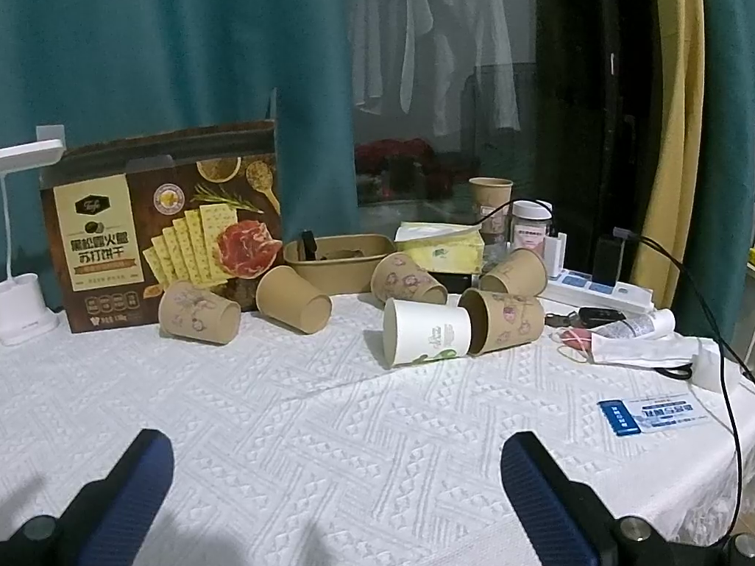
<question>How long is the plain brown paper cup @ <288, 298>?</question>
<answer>approximately 10.0 cm</answer>
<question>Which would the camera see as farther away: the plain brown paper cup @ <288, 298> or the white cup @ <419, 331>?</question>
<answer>the plain brown paper cup</answer>
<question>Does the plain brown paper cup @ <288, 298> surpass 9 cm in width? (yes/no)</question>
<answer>no</answer>
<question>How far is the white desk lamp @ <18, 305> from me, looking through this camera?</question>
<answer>approximately 57.9 cm</answer>
